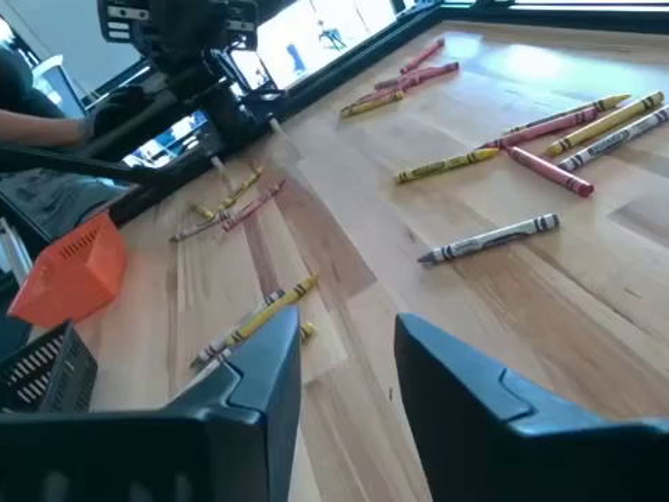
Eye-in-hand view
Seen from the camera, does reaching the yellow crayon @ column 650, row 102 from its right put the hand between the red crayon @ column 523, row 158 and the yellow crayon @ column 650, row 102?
no
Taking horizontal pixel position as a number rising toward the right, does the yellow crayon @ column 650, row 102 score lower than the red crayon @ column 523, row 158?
no
